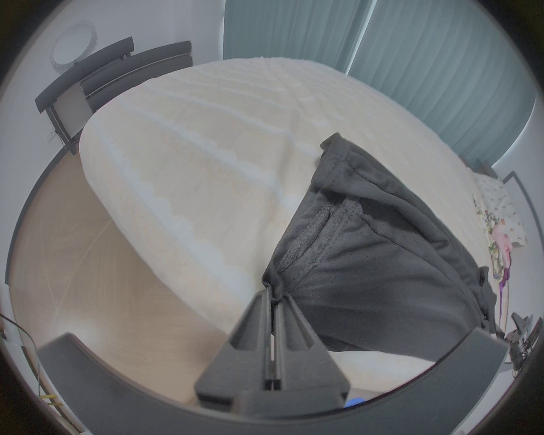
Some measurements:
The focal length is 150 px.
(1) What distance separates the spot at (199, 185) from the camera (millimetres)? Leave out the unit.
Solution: 117
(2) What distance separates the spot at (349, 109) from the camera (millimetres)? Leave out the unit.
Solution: 269
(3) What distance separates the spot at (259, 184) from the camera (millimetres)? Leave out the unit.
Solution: 125
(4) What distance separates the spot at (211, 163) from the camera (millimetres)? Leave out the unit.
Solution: 129
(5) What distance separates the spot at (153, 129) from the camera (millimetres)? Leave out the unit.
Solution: 144
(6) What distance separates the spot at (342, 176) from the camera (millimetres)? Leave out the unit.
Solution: 133
